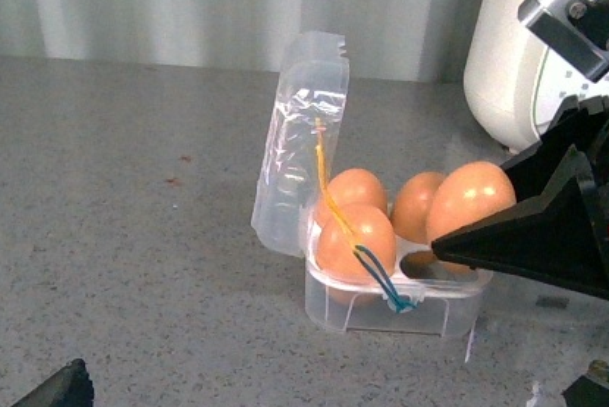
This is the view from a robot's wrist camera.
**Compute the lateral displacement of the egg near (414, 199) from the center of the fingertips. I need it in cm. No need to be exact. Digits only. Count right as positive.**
7

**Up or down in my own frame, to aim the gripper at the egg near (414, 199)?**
down

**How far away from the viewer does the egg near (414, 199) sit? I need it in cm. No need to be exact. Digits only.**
34

